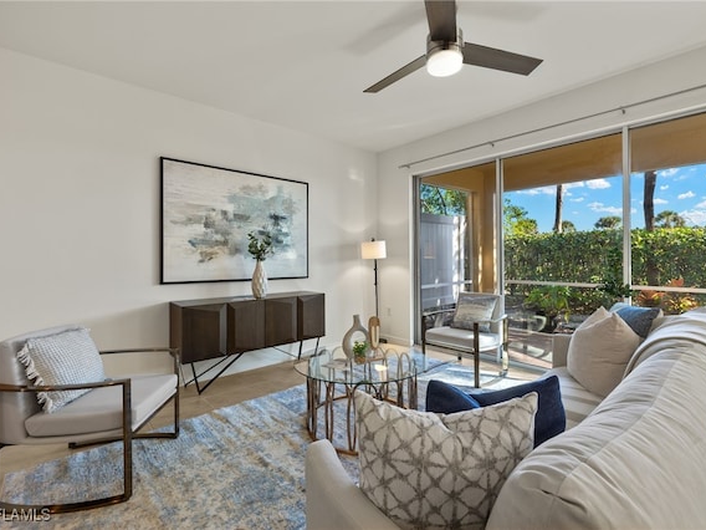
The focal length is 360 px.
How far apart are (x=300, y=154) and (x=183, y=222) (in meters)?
1.65

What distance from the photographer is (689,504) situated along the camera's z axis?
584 mm

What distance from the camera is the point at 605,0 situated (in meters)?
2.19

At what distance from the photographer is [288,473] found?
200cm

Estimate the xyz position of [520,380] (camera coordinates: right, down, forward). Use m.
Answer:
(1.62, 1.11, 3.44)

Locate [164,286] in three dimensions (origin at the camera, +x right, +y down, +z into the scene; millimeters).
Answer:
(-1769, 205, 3438)

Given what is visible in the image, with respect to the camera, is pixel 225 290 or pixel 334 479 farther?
pixel 225 290

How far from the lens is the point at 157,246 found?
3392 millimetres

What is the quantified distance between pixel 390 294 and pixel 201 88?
10.9 ft

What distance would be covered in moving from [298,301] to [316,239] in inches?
39.3

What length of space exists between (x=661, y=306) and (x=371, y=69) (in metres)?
3.16

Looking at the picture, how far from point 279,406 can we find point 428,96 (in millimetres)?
3118

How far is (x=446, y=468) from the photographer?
2.44ft

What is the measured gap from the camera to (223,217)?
3768mm

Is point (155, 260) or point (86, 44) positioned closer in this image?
point (86, 44)

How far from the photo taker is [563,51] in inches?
108

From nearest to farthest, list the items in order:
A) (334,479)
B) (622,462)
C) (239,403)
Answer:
(622,462) < (334,479) < (239,403)

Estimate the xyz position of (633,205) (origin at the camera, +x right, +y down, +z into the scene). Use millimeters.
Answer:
(2487, -524, 3124)

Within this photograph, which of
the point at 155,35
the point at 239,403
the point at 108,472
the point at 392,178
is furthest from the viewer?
the point at 392,178

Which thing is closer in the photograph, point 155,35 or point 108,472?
point 108,472

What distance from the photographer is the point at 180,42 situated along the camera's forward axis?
104 inches

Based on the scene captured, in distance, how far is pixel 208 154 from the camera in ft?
12.2

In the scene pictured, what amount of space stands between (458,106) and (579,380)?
2850 mm
